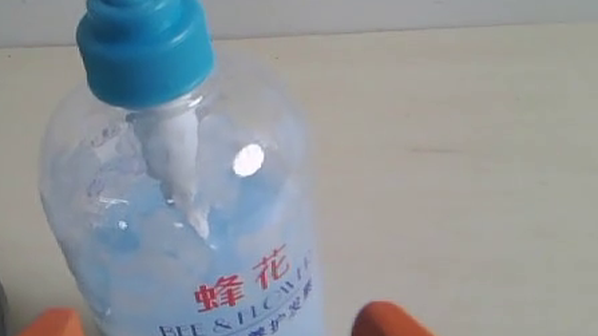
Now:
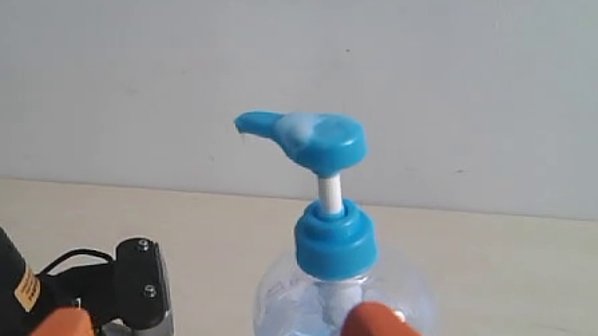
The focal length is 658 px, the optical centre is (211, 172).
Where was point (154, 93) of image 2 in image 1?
out of view
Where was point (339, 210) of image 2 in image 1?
out of view
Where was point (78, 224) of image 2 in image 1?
out of view
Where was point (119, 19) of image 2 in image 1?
out of view
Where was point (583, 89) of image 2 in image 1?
out of view
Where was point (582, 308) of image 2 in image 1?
[463, 122]
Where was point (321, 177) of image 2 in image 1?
out of view
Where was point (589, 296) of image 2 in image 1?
[469, 108]
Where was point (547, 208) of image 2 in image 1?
[416, 16]
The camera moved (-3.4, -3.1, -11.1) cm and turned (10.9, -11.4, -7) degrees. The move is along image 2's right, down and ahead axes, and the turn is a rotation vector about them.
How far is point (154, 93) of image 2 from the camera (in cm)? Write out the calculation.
Same point in image 1: out of view, so can't triangulate
Depth ≈ 67.7 cm
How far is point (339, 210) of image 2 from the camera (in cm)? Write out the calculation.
Same point in image 1: out of view, so can't triangulate
Depth ≈ 28.3 cm
